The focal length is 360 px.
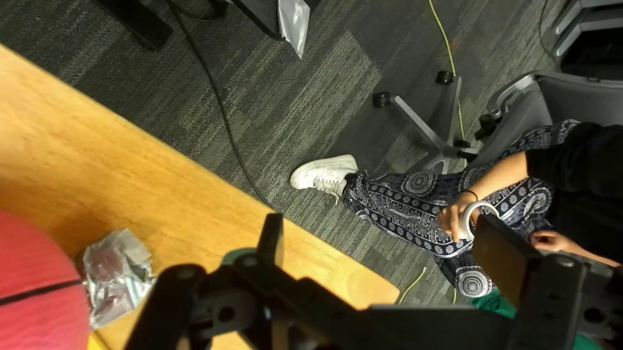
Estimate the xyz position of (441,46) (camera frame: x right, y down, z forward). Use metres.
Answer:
(0.572, -0.585, 1.597)

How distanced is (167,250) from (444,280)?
2.035 meters

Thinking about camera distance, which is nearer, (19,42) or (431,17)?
(19,42)

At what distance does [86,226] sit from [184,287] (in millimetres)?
143

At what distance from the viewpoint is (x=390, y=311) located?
0.095m

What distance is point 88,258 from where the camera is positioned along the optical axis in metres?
0.196

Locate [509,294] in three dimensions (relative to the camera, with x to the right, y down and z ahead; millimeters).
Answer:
(72, 43, 131)

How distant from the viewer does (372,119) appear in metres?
1.468

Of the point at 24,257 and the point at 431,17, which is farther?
the point at 431,17

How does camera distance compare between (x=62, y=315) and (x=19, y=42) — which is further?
(x=19, y=42)

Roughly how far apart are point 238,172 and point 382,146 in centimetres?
64.5

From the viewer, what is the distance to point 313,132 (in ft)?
4.362

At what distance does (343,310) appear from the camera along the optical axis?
0.282ft

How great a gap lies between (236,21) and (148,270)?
1026 mm

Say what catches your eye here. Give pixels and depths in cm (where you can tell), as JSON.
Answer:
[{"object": "ball", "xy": [39, 291], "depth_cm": 13.4}, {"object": "person", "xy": [413, 204]}]

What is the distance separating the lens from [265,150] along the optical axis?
1.246 m

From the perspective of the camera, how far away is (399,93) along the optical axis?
1.521m

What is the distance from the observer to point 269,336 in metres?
0.101
